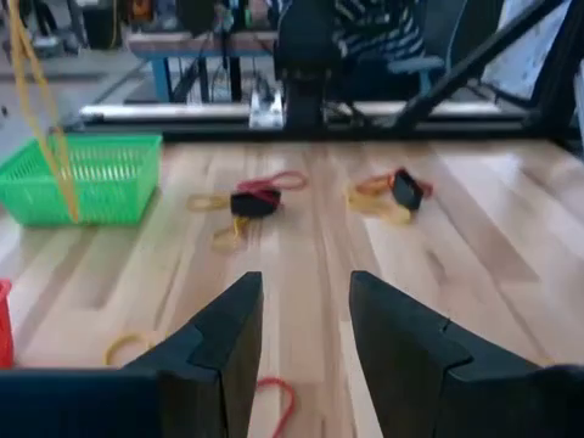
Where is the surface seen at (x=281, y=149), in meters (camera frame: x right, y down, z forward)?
(-0.015, -0.099, 0.561)

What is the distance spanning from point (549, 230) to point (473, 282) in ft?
0.43

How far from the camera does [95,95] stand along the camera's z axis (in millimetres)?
3534

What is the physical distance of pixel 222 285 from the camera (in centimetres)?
32.4

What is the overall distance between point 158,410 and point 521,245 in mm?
409

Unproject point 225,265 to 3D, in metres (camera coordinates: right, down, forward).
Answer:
(-0.059, 0.041, 0.345)

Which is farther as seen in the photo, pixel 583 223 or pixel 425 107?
pixel 425 107

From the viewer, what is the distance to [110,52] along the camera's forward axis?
5.02 m

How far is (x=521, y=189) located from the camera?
468mm

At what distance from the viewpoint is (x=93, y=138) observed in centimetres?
45.0

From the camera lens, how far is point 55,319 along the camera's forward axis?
287mm

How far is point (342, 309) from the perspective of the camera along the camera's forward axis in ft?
1.00

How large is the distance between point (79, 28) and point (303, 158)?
236.31 inches

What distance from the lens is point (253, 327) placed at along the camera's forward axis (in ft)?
0.27

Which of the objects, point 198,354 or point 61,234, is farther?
point 61,234

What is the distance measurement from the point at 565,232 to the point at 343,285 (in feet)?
0.78
